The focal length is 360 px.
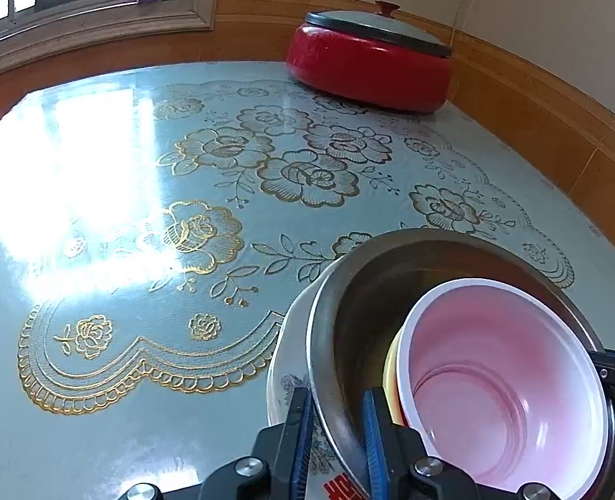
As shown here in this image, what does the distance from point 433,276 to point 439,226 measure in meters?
0.18

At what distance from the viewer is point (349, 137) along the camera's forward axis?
47.2cm

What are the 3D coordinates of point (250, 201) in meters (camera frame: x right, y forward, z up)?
(-0.053, 0.324, 0.046)

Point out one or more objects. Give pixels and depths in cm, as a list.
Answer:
- round table [108,450]: 14.7 cm
- steel bowl [368,307]: 16.3 cm
- yellow bowl [390,364]: 12.9 cm
- grey lid [349,23]: 50.9 cm

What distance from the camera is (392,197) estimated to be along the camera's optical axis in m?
0.37

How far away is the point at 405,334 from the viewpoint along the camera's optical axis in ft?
0.43

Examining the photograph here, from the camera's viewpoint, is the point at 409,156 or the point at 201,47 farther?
the point at 201,47

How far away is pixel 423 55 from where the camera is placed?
21.17 inches

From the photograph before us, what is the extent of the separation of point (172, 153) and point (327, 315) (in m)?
0.32

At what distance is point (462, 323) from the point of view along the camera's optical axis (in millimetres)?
167

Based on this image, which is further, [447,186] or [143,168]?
[447,186]

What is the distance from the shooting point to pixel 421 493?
6.6cm

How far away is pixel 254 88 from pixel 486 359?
0.58 meters

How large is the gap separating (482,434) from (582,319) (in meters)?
0.10

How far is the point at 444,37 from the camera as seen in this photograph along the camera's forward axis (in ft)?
4.65

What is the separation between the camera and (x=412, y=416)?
106 mm

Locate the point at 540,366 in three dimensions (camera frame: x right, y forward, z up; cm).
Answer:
(12.5, 15.2, -5.9)

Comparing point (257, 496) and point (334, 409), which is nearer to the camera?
point (257, 496)
